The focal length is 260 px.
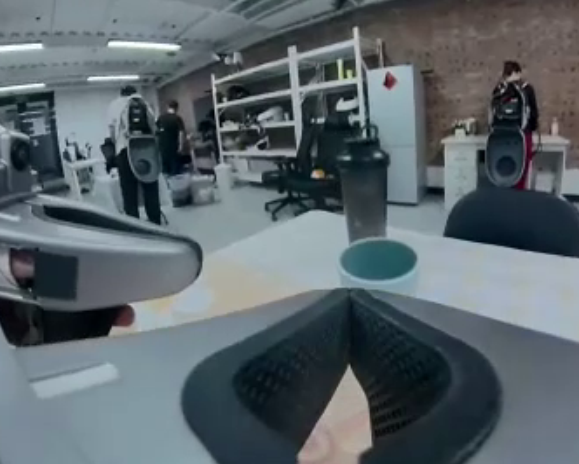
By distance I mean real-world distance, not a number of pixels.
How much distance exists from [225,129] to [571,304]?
465.8 centimetres

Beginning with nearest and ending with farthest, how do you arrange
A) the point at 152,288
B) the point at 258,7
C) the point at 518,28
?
the point at 152,288 → the point at 518,28 → the point at 258,7

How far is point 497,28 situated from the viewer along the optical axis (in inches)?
64.08

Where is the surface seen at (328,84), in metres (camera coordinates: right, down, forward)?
(0.405, -1.676, 2.687)

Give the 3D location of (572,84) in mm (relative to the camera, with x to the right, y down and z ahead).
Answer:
(2768, -1285, 1372)

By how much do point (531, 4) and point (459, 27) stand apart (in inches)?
33.29

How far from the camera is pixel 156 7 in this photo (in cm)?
278.5

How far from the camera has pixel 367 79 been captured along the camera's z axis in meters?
2.381

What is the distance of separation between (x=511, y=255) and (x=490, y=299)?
0.421 feet

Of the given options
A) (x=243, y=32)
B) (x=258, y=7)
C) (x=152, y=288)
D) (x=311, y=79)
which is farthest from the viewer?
(x=243, y=32)

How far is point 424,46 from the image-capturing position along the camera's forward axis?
7.377ft

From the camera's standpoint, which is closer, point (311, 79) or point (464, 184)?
point (464, 184)

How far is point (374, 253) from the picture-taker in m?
0.285

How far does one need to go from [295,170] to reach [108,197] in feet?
6.865

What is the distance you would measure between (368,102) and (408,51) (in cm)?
91.8

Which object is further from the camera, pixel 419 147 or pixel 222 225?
pixel 222 225

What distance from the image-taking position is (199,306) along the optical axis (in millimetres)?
434

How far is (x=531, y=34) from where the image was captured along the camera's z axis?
1427 millimetres

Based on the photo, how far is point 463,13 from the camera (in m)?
1.783

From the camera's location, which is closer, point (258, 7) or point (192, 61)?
point (258, 7)

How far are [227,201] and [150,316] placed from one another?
11.766ft

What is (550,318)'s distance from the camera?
0.789ft

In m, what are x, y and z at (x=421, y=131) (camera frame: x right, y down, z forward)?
(1.427, -1.056, 2.482)
